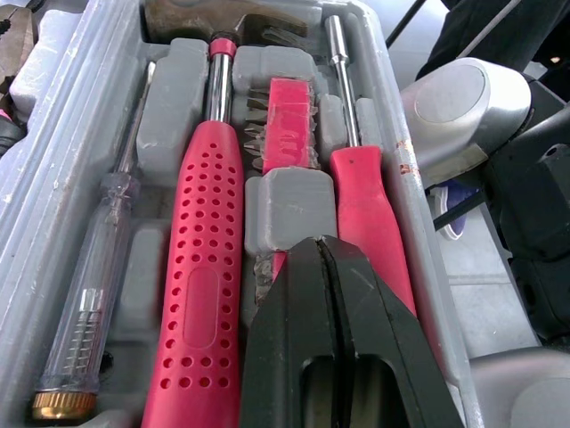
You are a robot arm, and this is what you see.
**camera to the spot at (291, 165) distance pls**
4.4 in from the camera.

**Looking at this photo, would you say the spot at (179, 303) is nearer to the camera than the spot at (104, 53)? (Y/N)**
Y

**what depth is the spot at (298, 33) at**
6.1 in or so.

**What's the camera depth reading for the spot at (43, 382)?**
Roughly 3.0 in.

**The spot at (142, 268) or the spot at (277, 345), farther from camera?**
the spot at (142, 268)

